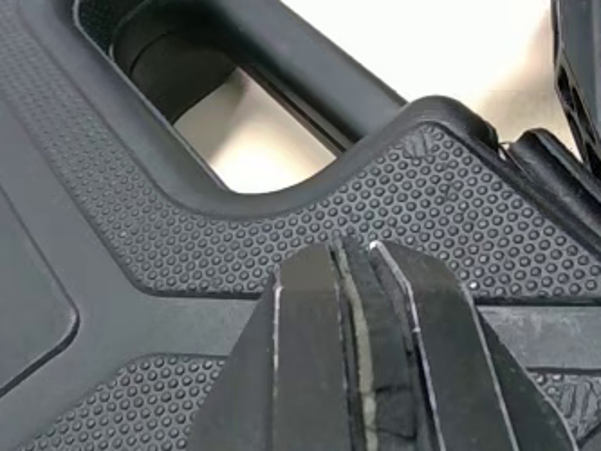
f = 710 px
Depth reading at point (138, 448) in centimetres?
10.7

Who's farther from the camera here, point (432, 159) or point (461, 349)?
point (432, 159)

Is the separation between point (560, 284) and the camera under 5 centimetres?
No

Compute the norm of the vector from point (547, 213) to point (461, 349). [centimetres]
5.4

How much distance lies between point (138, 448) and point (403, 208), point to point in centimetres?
5.7

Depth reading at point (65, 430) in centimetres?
11.3

